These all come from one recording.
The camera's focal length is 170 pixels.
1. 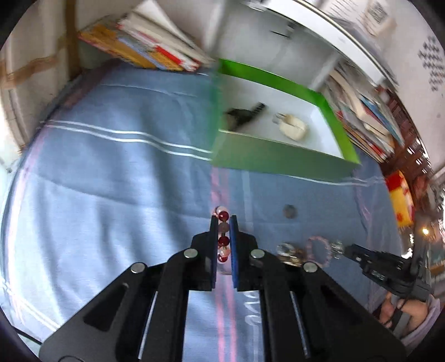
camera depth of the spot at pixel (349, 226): 26 cm
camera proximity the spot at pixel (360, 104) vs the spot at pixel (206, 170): The spot at pixel (206, 170)
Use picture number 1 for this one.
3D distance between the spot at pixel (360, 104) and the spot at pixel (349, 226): 28 cm
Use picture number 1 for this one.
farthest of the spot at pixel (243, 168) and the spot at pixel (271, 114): The spot at pixel (271, 114)
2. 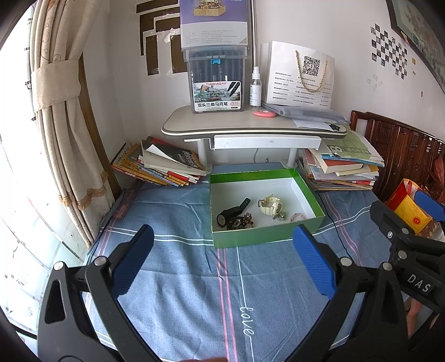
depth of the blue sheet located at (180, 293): 29 cm
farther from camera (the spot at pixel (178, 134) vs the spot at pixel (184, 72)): The spot at pixel (184, 72)
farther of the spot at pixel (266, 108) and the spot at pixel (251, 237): The spot at pixel (266, 108)
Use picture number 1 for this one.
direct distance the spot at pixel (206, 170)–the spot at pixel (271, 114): 20 cm
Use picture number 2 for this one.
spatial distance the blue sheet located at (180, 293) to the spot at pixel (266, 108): 50 cm
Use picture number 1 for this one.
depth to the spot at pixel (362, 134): 36 cm
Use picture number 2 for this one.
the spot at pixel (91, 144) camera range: 34 cm
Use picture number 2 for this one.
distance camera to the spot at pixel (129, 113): 54 cm
